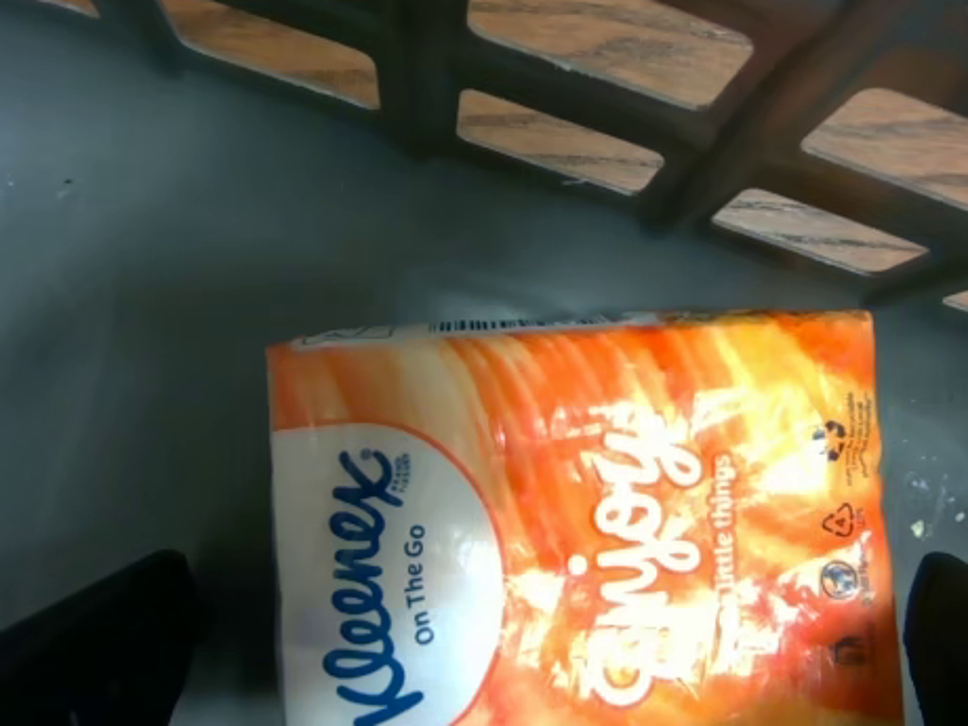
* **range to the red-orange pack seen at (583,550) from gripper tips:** 0.023 metres
